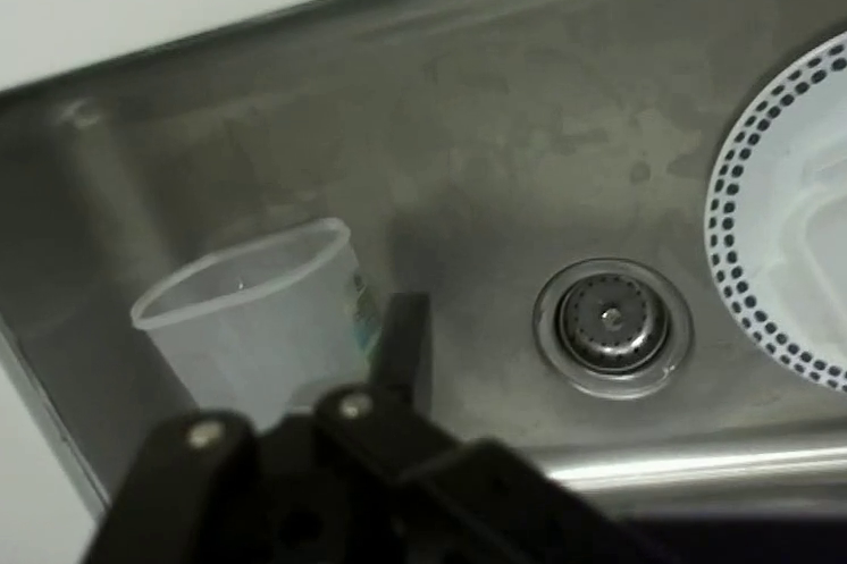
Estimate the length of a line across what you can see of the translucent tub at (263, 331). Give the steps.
True size ≈ 13.9 cm
Edge pixels: (169, 367), (368, 291)
Size in the image = √((368 - 169)² + (367 - 291)²) = 213 px
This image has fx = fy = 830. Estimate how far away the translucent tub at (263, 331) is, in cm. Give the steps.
Depth = focal length · true size / size in the image = 830 · 13.9 / 213 = 54.2 cm
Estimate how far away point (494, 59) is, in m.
0.53
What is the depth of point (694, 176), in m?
0.54
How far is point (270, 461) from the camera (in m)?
0.11
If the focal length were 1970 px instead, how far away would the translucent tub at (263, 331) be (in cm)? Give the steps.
Depth = focal length · true size / size in the image = 1970 · 13.9 / 213 = 128.6 cm
